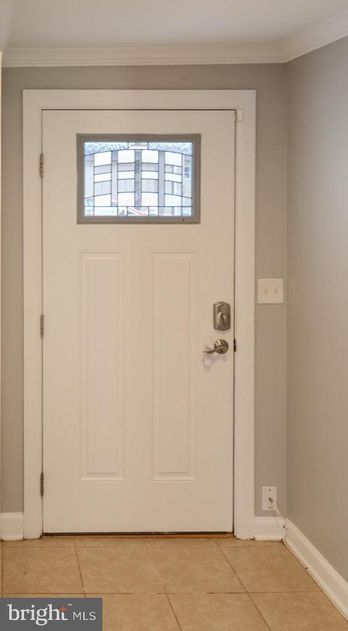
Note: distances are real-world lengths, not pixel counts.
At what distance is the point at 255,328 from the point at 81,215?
1005 mm

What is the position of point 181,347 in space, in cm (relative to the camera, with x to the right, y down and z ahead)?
(4, 15, 355)

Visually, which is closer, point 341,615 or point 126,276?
point 341,615

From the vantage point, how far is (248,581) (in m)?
3.08

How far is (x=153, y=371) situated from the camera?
3.55 metres

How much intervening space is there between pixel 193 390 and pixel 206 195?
949mm

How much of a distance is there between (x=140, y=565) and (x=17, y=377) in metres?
1.05

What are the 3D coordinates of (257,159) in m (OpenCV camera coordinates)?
(0.40, -0.75, 3.51)

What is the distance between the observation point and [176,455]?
3564 millimetres

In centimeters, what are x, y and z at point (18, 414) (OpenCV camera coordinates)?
(-75, 48, 353)

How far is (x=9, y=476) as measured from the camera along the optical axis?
3535 millimetres

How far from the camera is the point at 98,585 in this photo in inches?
119

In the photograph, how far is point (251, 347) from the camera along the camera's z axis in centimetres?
353

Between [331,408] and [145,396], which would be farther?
[145,396]

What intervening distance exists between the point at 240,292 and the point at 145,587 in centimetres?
141

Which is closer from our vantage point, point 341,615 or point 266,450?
point 341,615

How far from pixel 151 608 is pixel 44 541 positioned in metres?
0.87

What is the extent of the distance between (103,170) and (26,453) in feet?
4.64

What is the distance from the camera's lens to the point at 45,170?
3484 millimetres

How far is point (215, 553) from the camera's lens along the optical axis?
3375 millimetres

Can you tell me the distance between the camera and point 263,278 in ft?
11.6
